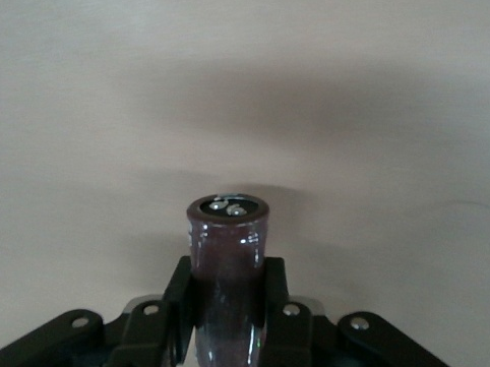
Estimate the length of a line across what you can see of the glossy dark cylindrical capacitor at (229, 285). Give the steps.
Physical size ≈ 2.4 cm
Endpoints: (195, 285), (261, 285)
Apparent size = 261 - 195 = 66 px
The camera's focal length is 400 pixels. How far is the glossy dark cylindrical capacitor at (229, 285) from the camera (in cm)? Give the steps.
Distance = focal length * physical size / apparent size = 400 * 2.4 / 66 = 14.5 cm
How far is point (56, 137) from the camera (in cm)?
17.5
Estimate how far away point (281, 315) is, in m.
0.115
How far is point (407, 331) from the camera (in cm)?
18.9
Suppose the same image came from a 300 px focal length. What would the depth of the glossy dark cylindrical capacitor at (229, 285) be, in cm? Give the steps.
Distance = focal length * physical size / apparent size = 300 * 2.4 / 66 = 10.9 cm
